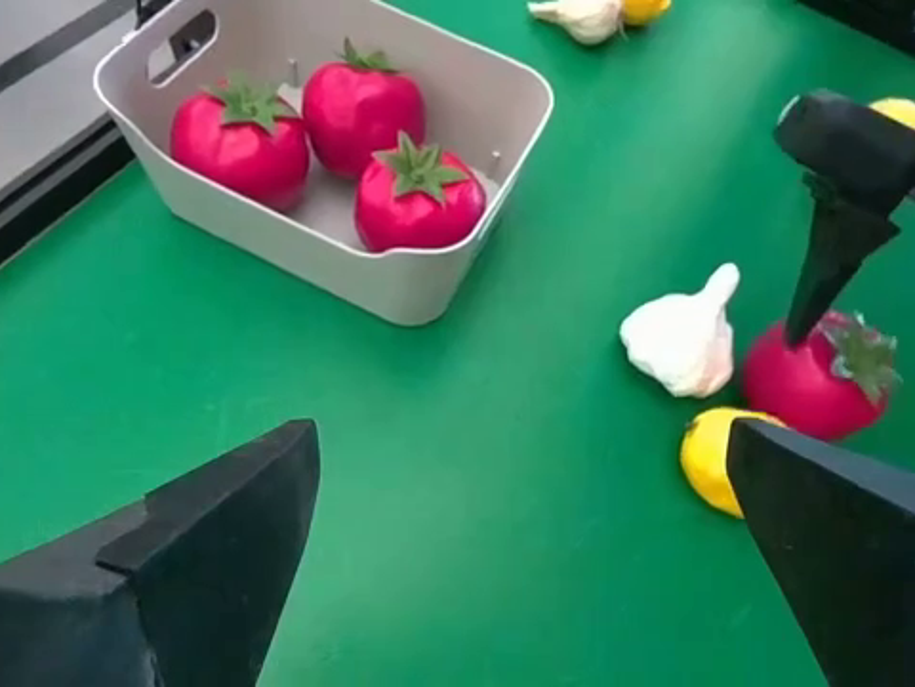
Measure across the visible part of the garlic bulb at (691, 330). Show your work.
True size ~ 5.5 cm
Edge pixels: (673, 294), (720, 388)
Apparent size = sqrt((720 - 673)**2 + (388 - 294)**2) = 105 px
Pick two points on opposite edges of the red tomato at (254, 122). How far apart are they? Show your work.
True size ~ 5.7 cm
Edge pixels: (223, 185), (272, 88)
Apparent size = sqrt((272 - 223)**2 + (185 - 88)**2) = 109 px
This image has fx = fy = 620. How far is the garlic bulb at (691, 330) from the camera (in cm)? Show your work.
Distance from the camera = focal length * true size / apparent size = 620 * 5.5 / 105 = 32.5 cm
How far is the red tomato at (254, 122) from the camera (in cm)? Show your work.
Distance from the camera = focal length * true size / apparent size = 620 * 5.7 / 109 = 32.4 cm
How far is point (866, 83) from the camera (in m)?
0.507
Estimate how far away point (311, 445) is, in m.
0.106
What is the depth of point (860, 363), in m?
0.292
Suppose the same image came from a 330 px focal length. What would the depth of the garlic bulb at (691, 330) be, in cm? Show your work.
Distance from the camera = focal length * true size / apparent size = 330 * 5.5 / 105 = 17.3 cm
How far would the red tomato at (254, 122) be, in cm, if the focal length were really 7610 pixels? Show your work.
Distance from the camera = focal length * true size / apparent size = 7610 * 5.7 / 109 = 398.0 cm
